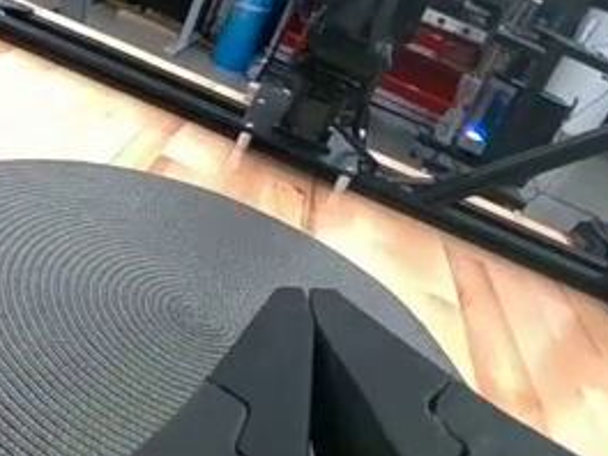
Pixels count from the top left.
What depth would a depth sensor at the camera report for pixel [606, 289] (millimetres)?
795 millimetres.

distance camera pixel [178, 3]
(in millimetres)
4553 millimetres.

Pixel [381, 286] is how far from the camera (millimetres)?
581 millimetres.

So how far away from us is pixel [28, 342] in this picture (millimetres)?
352 millimetres.

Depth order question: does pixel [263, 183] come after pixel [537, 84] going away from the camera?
No.

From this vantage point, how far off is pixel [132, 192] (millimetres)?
542 millimetres.

